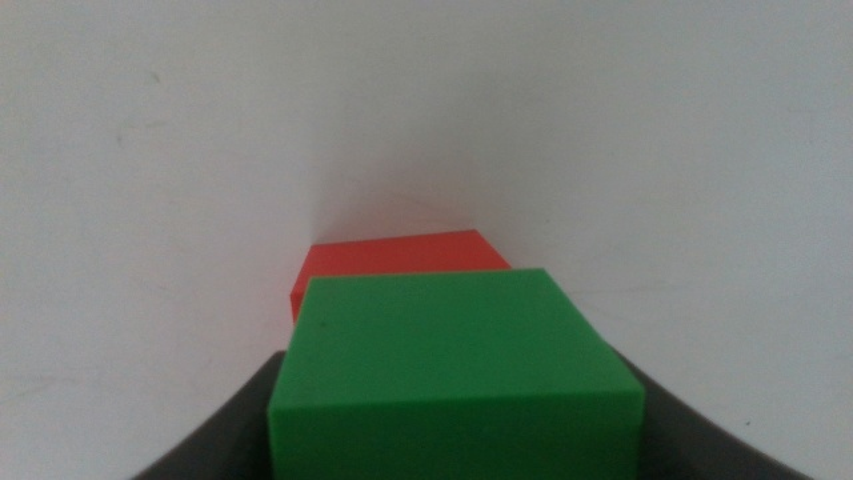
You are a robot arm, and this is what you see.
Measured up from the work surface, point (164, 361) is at 0.0 cm.
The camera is 17.8 cm above the work surface.
